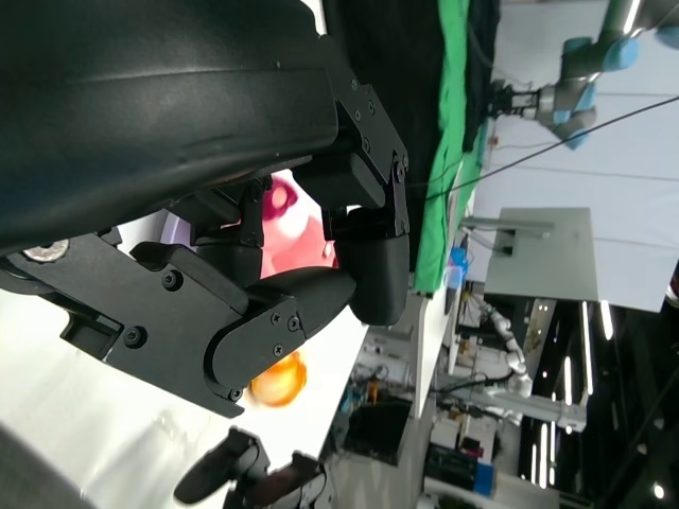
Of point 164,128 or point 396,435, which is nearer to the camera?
point 164,128

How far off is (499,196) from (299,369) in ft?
5.761

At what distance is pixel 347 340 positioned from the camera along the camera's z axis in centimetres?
82.4

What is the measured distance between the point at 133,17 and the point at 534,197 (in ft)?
6.961

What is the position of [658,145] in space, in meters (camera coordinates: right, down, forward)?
(1.235, -0.430, 1.641)

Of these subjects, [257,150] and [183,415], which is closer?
[257,150]

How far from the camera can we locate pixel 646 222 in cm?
179.7

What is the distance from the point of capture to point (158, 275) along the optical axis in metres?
0.084

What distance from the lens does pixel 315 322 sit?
4.86 inches

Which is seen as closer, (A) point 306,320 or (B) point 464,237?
(A) point 306,320

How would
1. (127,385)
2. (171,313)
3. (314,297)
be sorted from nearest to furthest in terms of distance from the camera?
(171,313) → (314,297) → (127,385)

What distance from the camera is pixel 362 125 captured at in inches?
4.69

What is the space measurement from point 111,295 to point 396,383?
2.768m

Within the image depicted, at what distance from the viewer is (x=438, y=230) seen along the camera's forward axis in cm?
110.2

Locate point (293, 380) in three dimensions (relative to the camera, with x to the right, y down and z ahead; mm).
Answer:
(-63, 152, 508)

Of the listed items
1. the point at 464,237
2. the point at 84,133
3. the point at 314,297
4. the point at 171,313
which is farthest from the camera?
the point at 464,237

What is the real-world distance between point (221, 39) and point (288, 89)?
0.60 inches

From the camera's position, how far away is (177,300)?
0.288 ft

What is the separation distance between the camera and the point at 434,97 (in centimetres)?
89.7

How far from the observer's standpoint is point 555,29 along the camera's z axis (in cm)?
163.5

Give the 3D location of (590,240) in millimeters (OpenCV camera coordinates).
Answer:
(898, -53, 1529)

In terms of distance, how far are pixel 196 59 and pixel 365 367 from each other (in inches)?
109.79

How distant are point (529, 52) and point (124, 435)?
1.936 m
